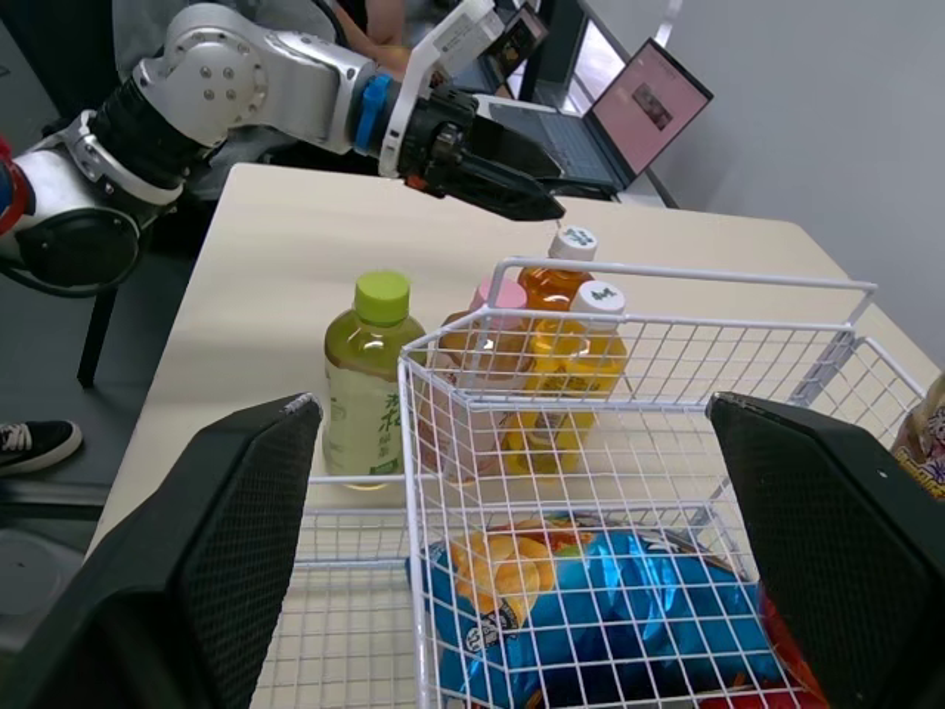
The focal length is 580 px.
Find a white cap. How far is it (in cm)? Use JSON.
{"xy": [576, 244], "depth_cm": 36.4}
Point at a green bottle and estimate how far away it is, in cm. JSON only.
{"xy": [365, 338], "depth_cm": 31.1}
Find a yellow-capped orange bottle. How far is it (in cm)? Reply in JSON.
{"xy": [550, 287], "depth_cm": 38.5}
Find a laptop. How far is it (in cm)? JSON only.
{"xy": [606, 146], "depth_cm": 115.7}
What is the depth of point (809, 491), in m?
0.074
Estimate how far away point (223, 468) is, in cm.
6.8
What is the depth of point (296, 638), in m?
0.310
